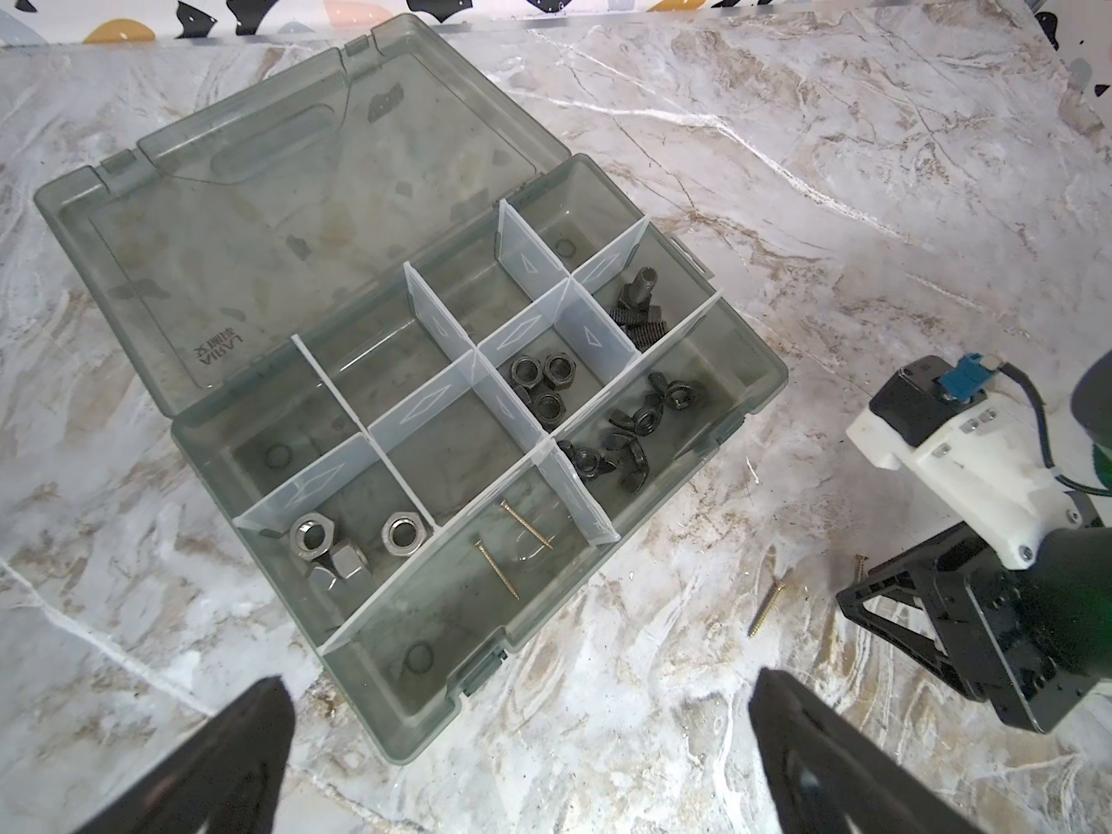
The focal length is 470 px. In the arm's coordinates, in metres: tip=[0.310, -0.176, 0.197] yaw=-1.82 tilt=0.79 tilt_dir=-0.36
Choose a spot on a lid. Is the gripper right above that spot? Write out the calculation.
Lid: pixel (225, 233)
Spot straight below the gripper: (487, 648)
Offset right in the picture ≈ -0.183 m
Offset up in the picture ≈ 0.250 m
Picture right, in the arm's axes = (cos(yaw), sin(yaw)) = (cos(-1.82), sin(-1.82)) = (-0.247, -0.969)
Picture up, in the arm's axes = (-sin(yaw), cos(yaw)) = (0.969, -0.247)
Move = offset right × picture right + offset up × picture up = -0.183 × (-0.247, -0.969) + 0.250 × (0.969, -0.247) = (0.287, 0.116) m
Target = tip + move = (0.310, -0.176) + (0.287, 0.116) = (0.597, -0.060) m
Length of the move = √(0.287² + 0.116²) = 0.310 m
Lined up (within 0.02 m)? 0.310 ≥ 0.02, so no
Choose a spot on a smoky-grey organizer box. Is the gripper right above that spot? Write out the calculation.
Smoky-grey organizer box: pixel (313, 244)
Spot straight below the gripper: (487, 648)
Offset right in the picture ≈ -0.124 m
Offset up in the picture ≈ 0.245 m
Picture right, in the arm's axes = (cos(yaw), sin(yaw)) = (cos(-1.82), sin(-1.82)) = (-0.247, -0.969)
Picture up, in the arm's axes = (-sin(yaw), cos(yaw)) = (0.969, -0.247)
Move = offset right × picture right + offset up × picture up = -0.124 × (-0.247, -0.969) + 0.245 × (0.969, -0.247) = (0.268, 0.060) m
Target = tip + move = (0.310, -0.176) + (0.268, 0.060) = (0.578, -0.116) m
Length of the move = √(0.268² + 0.060²) = 0.275 m
Lined up (within 0.02 m)? 0.275 ≥ 0.02, so no
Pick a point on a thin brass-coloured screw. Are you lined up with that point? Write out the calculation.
Thin brass-coloured screw: pixel (777, 589)
Spot straight below the gripper: (487, 648)
Offset right in the picture ≈ 0.186 m
Offset up in the picture ≈ 0.027 m
Picture right, in the arm's axes = (cos(yaw), sin(yaw)) = (cos(-1.82), sin(-1.82)) = (-0.247, -0.969)
Picture up, in the arm's axes = (-sin(yaw), cos(yaw)) = (0.969, -0.247)
Move = offset right × picture right + offset up × picture up = 0.186 × (-0.247, -0.969) + 0.027 × (0.969, -0.247) = (-0.020, -0.187) m
Target = tip + move = (0.310, -0.176) + (-0.020, -0.187) = (0.290, -0.363) m
Length of the move = √((-0.020)² + (-0.187)²) = 0.188 m
Lined up (within 0.02 m)? 0.188 ≥ 0.02, so no
